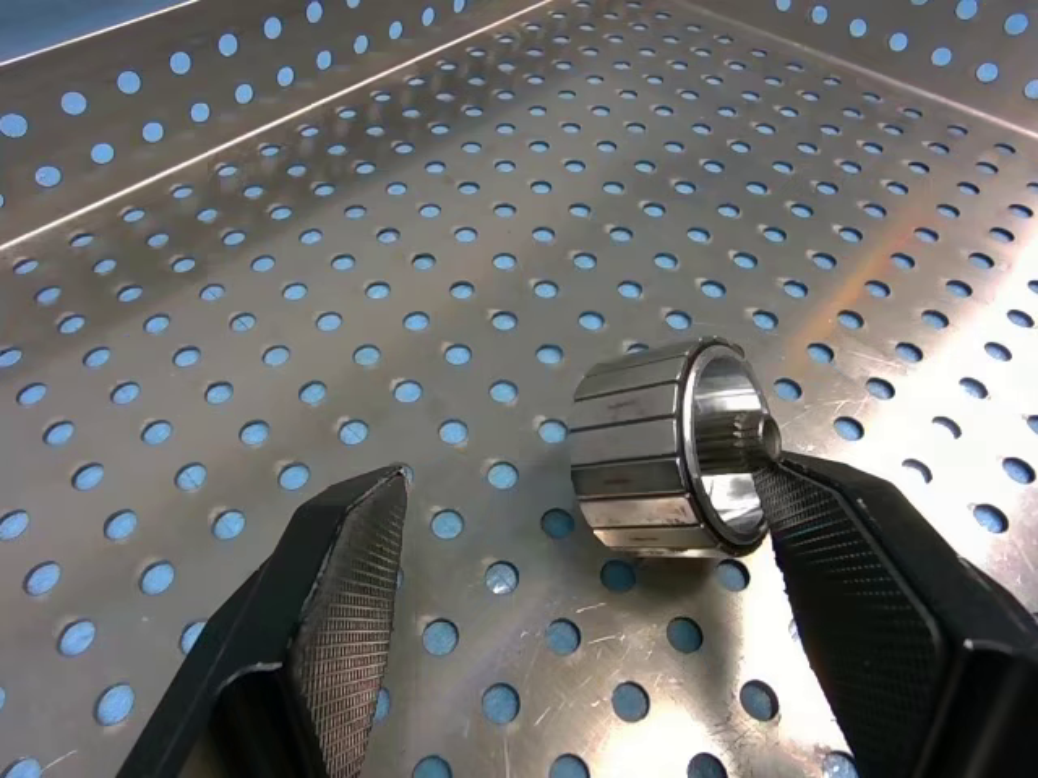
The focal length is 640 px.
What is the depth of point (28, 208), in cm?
17.6
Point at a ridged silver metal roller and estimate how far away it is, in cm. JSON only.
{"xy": [672, 422], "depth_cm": 9.4}
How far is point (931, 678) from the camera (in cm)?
6.2
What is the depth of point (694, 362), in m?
0.101
